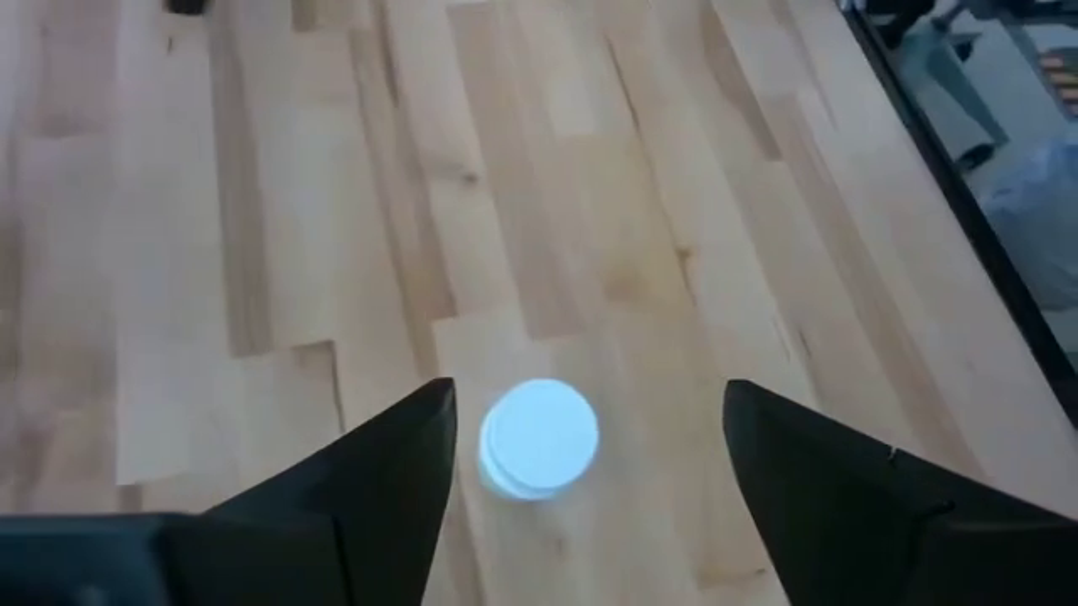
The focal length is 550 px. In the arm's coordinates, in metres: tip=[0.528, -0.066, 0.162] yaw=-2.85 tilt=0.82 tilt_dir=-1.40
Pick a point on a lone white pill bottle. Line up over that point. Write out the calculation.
Lone white pill bottle: pixel (539, 440)
Spot straight below the gripper: (547, 467)
Gap right in the image ≈ -0.003 m
Gap up in the image ≈ 0.008 m
Image right, in the arm's axes = (cos(yaw), sin(yaw)) = (cos(-2.85), sin(-2.85)) = (-0.958, -0.287)
Image up, in the arm's axes = (-sin(yaw), cos(yaw)) = (0.287, -0.958)
Move = gap right · image right + gap up · image up = -0.003 · (-0.958, -0.287) + 0.008 · (0.287, -0.958) = (0.005, -0.007) m
Target = tip + move = (0.528, -0.066) + (0.005, -0.007) = (0.533, -0.073) m
Length of the move = √(0.005² + (-0.007)²) = 0.009 m
Lined up to begin with (within 0.02 m)? 0.009 < 0.02, so yes
